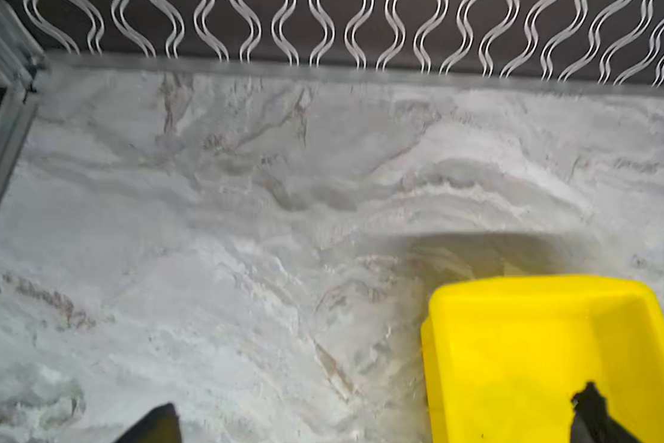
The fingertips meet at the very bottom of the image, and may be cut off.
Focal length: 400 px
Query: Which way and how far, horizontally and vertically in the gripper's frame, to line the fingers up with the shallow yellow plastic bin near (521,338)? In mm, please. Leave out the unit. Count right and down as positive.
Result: [125, 171]
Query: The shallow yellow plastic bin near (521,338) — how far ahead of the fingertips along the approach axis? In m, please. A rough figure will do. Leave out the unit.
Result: 0.21
